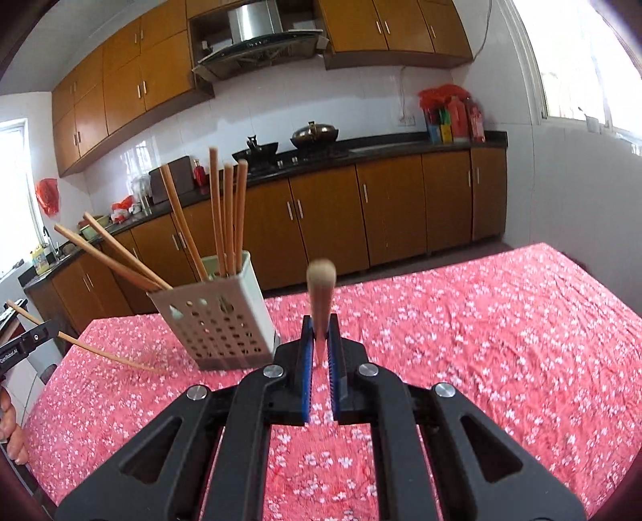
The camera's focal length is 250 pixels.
Question: In this picture, how far from the camera is the holder @ column 219, row 317? Answer in a sentence.
Answer: Looking through the camera, the holder @ column 219, row 317 is about 0.26 m away.

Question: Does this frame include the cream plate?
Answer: no

Question: Need depth of the spot at pixel column 524, row 211 from the camera. Answer in a sentence.
Answer: The spot at pixel column 524, row 211 has a depth from the camera of 1.30 m.

Question: How far is the spot at pixel column 161, row 233 from me, looking through this camera? Answer in a sentence.
Answer: In camera coordinates, the spot at pixel column 161, row 233 has a depth of 1.35 m.

